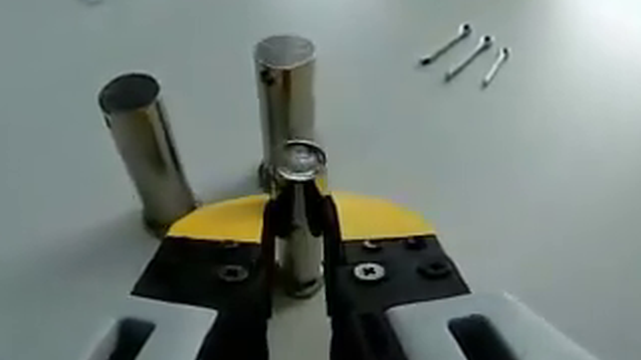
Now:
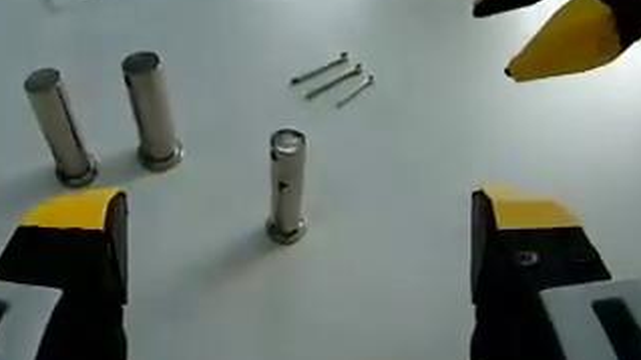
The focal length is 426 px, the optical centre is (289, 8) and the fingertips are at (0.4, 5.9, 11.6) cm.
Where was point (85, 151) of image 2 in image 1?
[188, 188]
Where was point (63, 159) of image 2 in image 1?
[154, 202]
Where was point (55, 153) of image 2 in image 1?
[142, 194]
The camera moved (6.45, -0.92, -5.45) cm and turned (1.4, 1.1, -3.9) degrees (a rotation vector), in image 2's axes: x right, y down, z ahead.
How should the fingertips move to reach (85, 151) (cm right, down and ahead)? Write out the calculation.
In image 1: (188, 188)
Lens distortion: too large to triangulate
Depth by eye: about 19.8 cm
Right of the camera: about -10.8 cm
Down from the camera: about 7.6 cm
From the fingertips = (right, down, depth) - fingertips = (-10.8, 7.6, 19.8) - (0.4, 5.9, 11.6) = (-11.2, 1.7, 8.2) cm
Is that point where the fingertips would close? no
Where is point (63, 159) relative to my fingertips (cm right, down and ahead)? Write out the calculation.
In image 1: (154, 202)
Lens distortion: too large to triangulate
Depth by eye: about 18.8 cm
Right of the camera: about -11.7 cm
Down from the camera: about 7.8 cm
From the fingertips = (right, down, depth) - fingertips = (-11.7, 7.8, 18.8) - (0.4, 5.9, 11.6) = (-12.1, 1.9, 7.2) cm
Is that point where the fingertips would close? no
